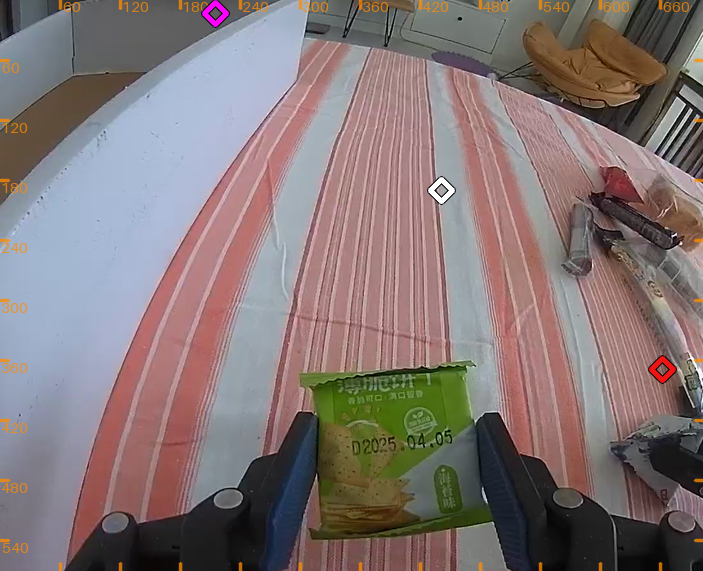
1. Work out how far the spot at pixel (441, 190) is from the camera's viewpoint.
28.9 centimetres
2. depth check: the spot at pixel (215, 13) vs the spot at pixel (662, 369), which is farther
The spot at pixel (215, 13)
